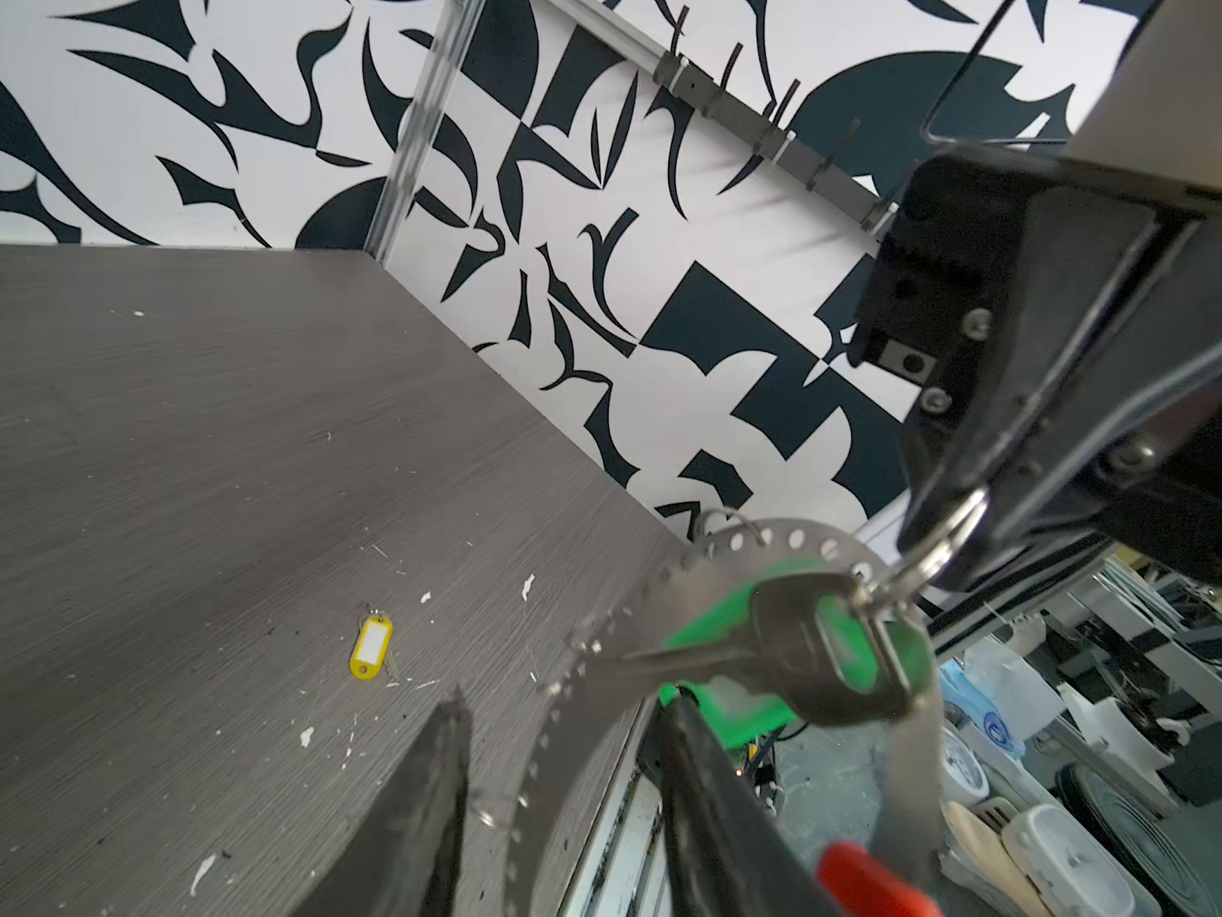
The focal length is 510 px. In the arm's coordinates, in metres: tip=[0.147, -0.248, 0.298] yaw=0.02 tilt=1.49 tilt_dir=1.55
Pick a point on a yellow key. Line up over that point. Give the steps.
Yellow key: at (371, 646)
Where the gripper would land: below the image
Gap right in the image ~ -0.007 m
Gap up in the image ~ 0.200 m
Image right, in the arm's axes = (cos(yaw), sin(yaw)) = (cos(0.02), sin(0.02)) = (1.000, 0.020)
Image up, in the arm's axes = (-sin(yaw), cos(yaw)) = (-0.020, 1.000)
Move = gap right * image right + gap up * image up = -0.007 * (1.000, 0.020) + 0.200 * (-0.020, 1.000) = (-0.011, 0.200) m
Goal = tip + move = (0.147, -0.248) + (-0.011, 0.200) = (0.136, -0.048) m
Length of the move = sqrt((-0.011)**2 + 0.200**2) = 0.200 m
Lined up before the move (within 0.02 m)? 0.200 >= 0.02, so no
